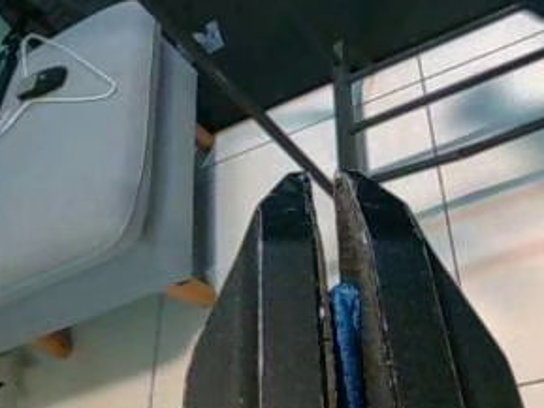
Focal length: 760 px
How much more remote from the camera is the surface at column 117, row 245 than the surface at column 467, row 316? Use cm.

93.1 cm

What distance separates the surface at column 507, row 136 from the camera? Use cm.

101.2 cm

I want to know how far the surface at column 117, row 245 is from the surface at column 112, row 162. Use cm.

11.6 cm

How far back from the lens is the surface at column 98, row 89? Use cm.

114.4 cm

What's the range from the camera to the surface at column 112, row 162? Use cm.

104.4 cm

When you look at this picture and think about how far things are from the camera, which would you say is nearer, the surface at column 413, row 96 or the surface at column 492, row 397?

The surface at column 492, row 397

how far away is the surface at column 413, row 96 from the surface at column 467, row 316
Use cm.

117.3 cm

